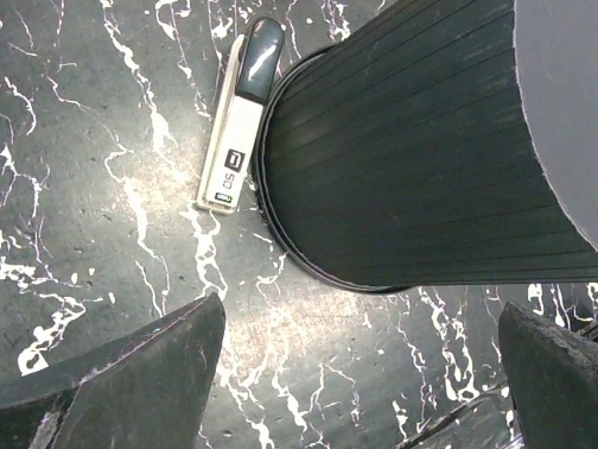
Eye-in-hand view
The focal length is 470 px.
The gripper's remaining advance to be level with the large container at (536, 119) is 0.067 m.
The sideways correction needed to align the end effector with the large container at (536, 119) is 0.066 m to the right.
